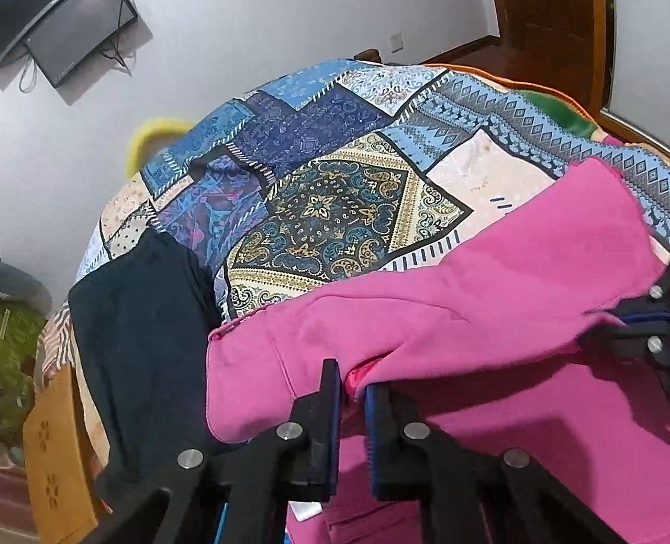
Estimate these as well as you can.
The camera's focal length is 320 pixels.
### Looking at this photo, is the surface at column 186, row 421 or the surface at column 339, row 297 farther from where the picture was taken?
The surface at column 186, row 421

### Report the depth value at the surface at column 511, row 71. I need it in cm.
Roughly 136.6 centimetres

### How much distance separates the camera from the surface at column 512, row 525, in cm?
Roughly 4.5 centimetres

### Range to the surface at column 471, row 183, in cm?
Roughly 30.1 centimetres

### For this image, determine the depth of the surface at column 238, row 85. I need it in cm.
Roughly 115.4 centimetres

